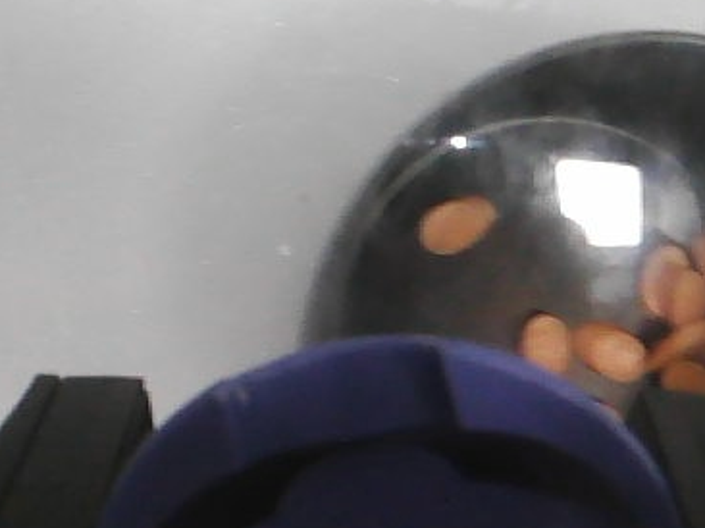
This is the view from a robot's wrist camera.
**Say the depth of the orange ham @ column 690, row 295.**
approx. 13 in

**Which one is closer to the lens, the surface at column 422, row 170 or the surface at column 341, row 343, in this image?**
the surface at column 341, row 343

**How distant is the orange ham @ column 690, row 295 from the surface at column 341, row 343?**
approx. 10 in

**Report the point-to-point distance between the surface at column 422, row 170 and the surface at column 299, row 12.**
approx. 3 in

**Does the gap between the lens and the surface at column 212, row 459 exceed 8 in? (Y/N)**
N

